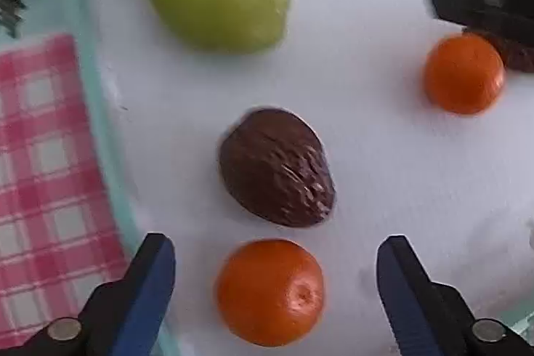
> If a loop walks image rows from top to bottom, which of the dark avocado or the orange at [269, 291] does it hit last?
The orange.
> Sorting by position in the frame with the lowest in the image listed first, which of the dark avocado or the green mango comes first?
The dark avocado.
